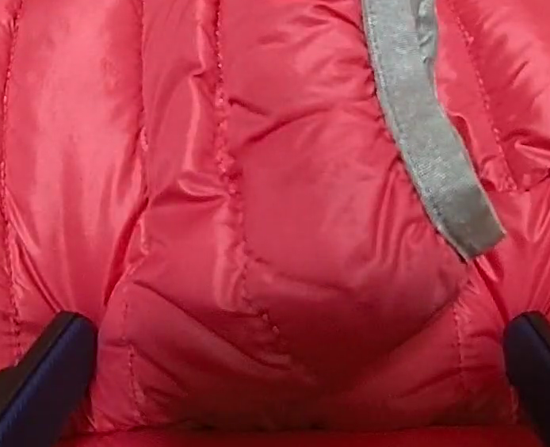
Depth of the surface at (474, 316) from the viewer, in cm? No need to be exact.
9 centimeters

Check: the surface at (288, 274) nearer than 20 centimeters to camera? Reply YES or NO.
YES

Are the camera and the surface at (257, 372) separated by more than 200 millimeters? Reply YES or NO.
NO

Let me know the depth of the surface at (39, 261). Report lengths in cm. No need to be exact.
11 centimeters

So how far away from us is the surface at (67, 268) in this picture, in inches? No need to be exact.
4 inches

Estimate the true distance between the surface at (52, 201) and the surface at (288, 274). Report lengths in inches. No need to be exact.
2 inches

